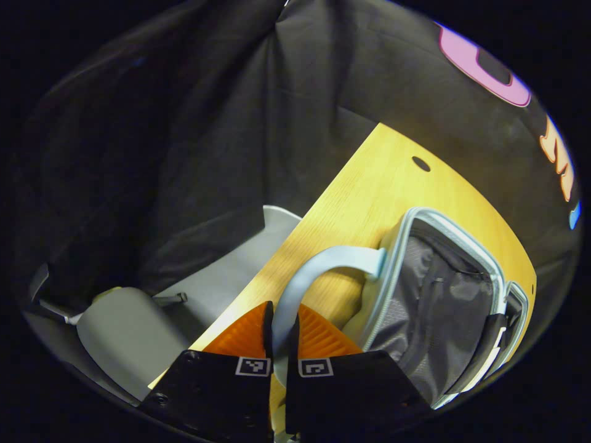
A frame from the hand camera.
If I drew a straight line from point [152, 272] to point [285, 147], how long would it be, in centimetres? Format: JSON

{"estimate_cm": 72.6}

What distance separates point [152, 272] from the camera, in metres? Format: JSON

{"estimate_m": 0.572}

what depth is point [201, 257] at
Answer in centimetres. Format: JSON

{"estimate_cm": 74.2}

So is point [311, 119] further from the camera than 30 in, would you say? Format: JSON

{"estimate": false}

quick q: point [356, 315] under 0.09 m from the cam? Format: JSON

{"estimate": false}

